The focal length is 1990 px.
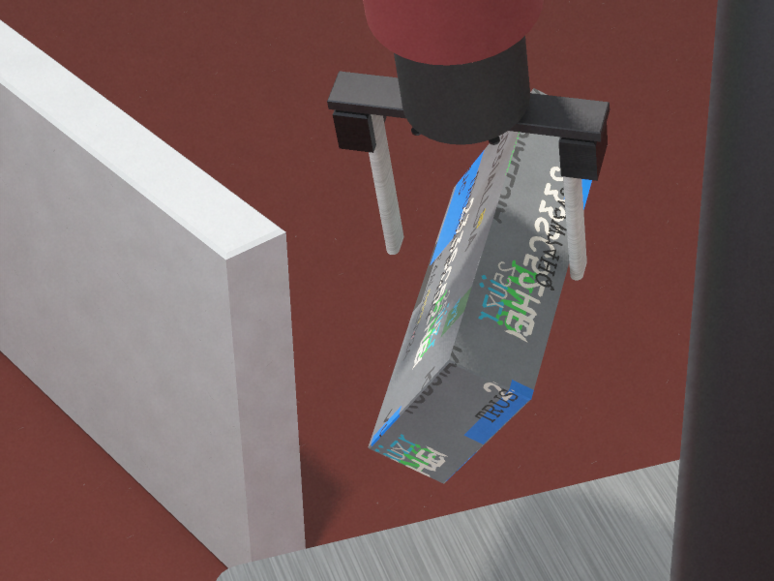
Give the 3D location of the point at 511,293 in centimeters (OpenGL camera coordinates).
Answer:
(5.6, -0.2, -90.0)

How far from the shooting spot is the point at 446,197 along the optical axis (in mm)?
2671

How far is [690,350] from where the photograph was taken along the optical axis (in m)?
0.463

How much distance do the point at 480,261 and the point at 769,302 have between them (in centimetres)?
47.6

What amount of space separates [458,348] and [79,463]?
144.3 centimetres

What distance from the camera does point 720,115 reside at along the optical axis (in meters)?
0.419

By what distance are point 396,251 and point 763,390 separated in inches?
20.25

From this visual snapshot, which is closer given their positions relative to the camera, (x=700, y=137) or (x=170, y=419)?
(x=170, y=419)

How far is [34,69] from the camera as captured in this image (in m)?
2.101

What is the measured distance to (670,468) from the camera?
118.2 centimetres

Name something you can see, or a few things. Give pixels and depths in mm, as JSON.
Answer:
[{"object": "box", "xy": [480, 309], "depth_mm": 889}]

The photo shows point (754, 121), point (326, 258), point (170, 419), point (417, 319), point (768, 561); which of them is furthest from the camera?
point (326, 258)

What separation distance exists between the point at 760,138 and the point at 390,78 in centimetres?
47.6

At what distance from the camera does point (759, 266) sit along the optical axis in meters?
0.425

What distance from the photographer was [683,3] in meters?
3.084

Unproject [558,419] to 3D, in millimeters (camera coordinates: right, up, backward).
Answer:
(198, -149, -2300)

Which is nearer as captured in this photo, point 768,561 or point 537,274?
point 768,561

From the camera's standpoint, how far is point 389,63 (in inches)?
116.38
